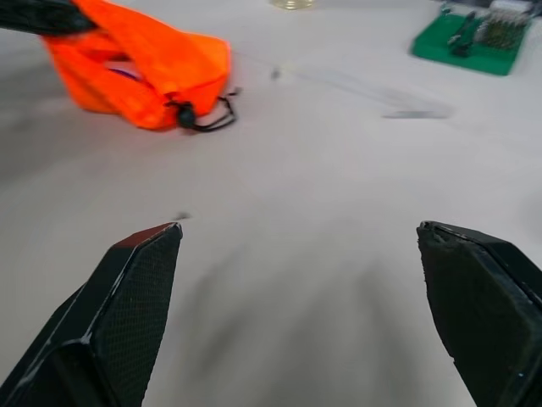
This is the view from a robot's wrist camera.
What is the depth separation between the spot at (95, 303) and the spot at (168, 145), the farther of the two (cm)? Around 18.1cm deeper.
